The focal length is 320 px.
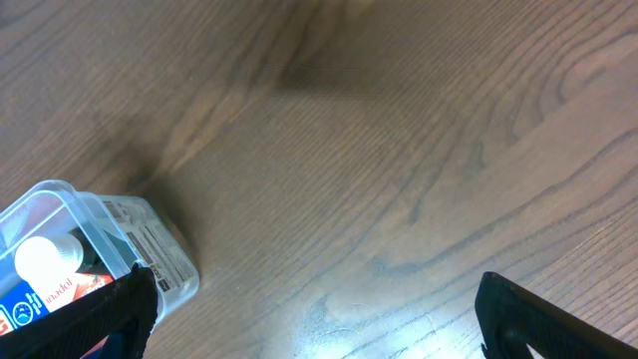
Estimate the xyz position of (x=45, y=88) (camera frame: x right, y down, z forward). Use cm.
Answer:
(-27.7, -9.2, 32.8)

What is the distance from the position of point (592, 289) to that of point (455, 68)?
0.711 feet

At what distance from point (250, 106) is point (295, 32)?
80mm

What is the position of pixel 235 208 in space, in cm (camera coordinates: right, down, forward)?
(-7.5, 2.9, 30.1)

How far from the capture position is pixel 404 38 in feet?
0.94

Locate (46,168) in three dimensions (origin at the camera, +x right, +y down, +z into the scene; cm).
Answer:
(-27.4, -1.0, 32.5)

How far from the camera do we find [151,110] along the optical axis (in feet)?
1.03

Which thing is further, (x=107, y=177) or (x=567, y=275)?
(x=107, y=177)

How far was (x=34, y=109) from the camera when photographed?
0.33 meters

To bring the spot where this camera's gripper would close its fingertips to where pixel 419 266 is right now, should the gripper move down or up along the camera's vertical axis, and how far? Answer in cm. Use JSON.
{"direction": "down", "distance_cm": 4.2}

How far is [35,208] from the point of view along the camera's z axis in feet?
0.73

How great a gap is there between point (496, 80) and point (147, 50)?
12.89 inches

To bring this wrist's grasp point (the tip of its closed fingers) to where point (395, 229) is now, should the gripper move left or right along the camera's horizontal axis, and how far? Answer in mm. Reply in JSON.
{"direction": "right", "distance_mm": 70}

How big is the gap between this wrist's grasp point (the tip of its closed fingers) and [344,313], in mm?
212

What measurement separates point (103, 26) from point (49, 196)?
0.648 feet

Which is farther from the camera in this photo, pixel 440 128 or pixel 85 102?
pixel 85 102

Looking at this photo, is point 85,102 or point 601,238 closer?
point 601,238

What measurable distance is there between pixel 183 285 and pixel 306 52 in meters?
0.23

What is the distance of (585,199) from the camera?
0.27 meters

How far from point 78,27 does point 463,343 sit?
1.553 feet

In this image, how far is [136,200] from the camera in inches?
11.49

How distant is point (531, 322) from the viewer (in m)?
0.07

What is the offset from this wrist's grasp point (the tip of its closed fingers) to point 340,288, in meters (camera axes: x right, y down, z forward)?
(0.022, 0.064, 0.193)

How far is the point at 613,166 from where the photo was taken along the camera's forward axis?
10.42 inches

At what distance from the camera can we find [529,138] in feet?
0.90
